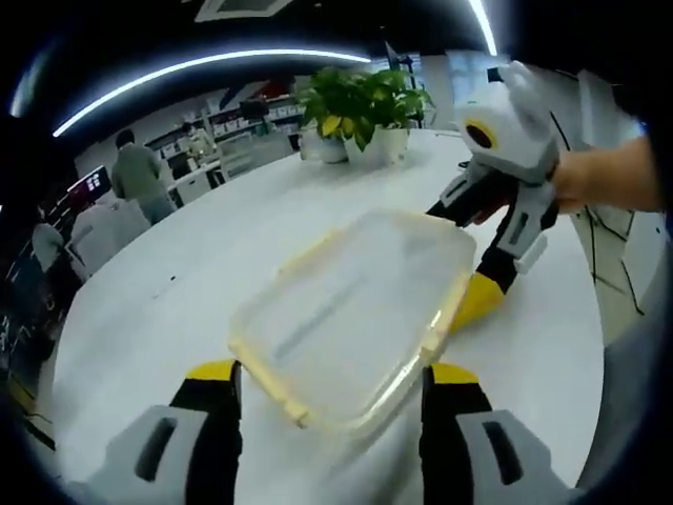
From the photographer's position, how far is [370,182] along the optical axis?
48.7cm

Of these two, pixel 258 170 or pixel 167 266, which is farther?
pixel 258 170

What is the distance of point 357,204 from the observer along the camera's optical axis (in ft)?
1.295

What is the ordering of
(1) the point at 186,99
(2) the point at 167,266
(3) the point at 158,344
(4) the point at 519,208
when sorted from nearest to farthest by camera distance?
(4) the point at 519,208
(3) the point at 158,344
(2) the point at 167,266
(1) the point at 186,99

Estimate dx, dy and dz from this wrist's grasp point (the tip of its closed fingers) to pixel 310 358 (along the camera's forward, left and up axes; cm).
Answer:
(2.0, 1.3, -1.8)

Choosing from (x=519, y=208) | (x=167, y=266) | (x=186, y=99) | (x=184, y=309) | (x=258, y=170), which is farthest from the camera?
(x=186, y=99)

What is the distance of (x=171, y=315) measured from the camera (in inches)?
9.54

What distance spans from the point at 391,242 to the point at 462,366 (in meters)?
0.128

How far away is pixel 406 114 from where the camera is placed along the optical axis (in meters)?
0.484

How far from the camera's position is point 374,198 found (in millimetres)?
406

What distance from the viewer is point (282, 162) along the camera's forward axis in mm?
952

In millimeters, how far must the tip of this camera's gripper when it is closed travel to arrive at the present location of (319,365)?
26

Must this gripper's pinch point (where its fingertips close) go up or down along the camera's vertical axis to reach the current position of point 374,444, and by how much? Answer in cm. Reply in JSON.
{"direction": "down", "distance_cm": 7.2}

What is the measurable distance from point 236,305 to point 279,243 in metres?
0.127

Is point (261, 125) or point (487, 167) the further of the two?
point (261, 125)

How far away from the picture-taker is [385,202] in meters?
0.385

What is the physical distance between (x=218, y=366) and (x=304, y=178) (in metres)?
0.601

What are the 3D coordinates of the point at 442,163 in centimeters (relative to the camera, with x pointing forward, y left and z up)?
(55.6, -32.4, 28.8)

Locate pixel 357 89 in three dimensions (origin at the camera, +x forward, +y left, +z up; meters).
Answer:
(0.418, -0.058, 0.414)

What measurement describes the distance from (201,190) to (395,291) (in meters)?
2.864

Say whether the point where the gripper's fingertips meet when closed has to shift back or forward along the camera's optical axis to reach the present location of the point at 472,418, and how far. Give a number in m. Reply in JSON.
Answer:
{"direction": "back", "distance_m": 0.074}

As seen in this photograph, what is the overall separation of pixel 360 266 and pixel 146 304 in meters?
0.355

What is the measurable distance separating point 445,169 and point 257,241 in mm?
500

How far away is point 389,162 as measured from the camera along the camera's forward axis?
0.547 metres

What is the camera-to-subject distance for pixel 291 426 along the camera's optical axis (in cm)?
12.5

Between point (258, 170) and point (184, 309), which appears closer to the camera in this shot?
point (184, 309)

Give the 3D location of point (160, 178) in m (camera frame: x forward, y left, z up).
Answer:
(1.706, 1.842, 0.877)
